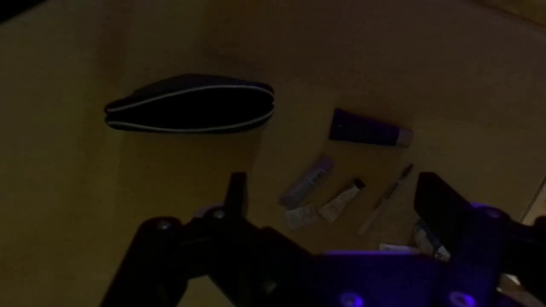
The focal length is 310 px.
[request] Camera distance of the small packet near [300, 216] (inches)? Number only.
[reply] 19.6
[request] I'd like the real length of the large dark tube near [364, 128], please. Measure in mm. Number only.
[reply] 121
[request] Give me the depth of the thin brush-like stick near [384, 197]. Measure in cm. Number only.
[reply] 50.2
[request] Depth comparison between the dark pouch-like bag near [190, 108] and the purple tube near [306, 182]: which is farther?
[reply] purple tube
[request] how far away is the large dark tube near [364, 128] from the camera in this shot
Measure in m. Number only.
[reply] 0.460
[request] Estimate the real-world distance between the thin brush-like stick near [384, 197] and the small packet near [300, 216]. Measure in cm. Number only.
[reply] 13.8
